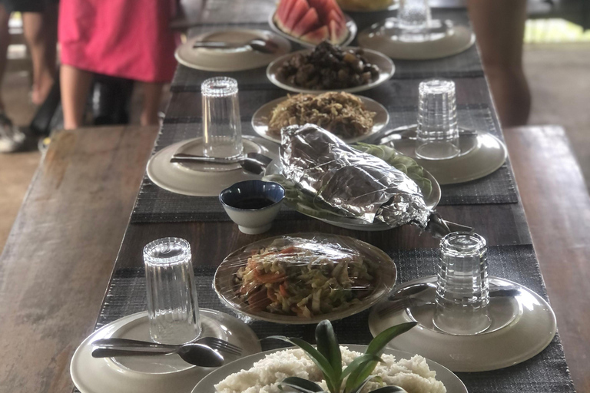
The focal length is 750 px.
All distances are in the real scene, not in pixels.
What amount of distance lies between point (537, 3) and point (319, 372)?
249cm

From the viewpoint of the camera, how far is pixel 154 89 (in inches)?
105

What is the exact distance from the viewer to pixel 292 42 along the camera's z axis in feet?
6.45

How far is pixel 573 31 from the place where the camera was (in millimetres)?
4438

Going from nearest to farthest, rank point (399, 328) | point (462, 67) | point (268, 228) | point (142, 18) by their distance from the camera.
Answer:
1. point (399, 328)
2. point (268, 228)
3. point (462, 67)
4. point (142, 18)

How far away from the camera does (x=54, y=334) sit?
3.88 ft

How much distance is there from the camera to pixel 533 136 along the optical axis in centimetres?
190

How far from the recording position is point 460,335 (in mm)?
842

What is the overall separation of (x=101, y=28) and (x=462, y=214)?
1.67m

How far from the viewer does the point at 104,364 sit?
815 millimetres

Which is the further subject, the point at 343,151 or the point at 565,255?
the point at 565,255

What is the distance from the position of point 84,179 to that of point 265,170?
620 mm

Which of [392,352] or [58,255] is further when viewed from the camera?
[58,255]

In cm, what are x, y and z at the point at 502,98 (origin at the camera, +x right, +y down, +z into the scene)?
(70, -33, 253)

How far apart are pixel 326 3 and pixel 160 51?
74 centimetres

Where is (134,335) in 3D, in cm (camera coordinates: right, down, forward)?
(-19, 16, 87)

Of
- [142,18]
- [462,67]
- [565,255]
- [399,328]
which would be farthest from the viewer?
[142,18]

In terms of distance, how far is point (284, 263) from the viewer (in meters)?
0.92

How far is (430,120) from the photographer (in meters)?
1.33

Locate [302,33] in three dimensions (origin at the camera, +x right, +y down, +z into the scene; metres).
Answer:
(0.02, -0.41, 1.88)

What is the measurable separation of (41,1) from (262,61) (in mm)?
1713

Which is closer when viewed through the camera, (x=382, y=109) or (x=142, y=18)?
(x=382, y=109)

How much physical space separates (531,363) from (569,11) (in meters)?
2.27
